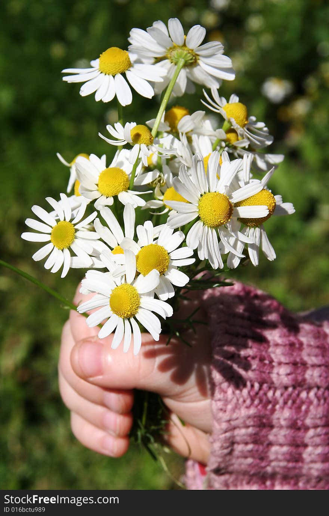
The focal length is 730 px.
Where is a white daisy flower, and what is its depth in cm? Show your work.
Location: (212, 205)
Edges: (211, 266), (217, 152)
Span in pixels = √((217 − 211)² + (266 − 152)²) = 114 px
Real span ≈ 3.9 cm
Distance from the camera = focal length × real span ÷ span in pixels = 730 × 3.9 ÷ 114 = 25.0 cm
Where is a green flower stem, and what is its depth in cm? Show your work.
Location: (167, 96)
Edges: (152, 135), (182, 58)
Span in pixels = √((182 − 152)² + (135 − 58)²) = 83 px
Real span ≈ 3.0 cm
Distance from the camera = focal length × real span ÷ span in pixels = 730 × 3.0 ÷ 83 = 26.4 cm
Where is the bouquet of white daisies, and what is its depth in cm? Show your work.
Location: (161, 188)
Edges: (119, 345), (199, 26)
Span in pixels = √((199 − 119)² + (345 − 26)²) = 329 px
Real span ≈ 12.1 cm
Distance from the camera = focal length × real span ÷ span in pixels = 730 × 12.1 ÷ 329 = 26.8 cm
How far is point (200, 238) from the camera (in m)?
0.249
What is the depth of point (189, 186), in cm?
24.7
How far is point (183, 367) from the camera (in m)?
0.324
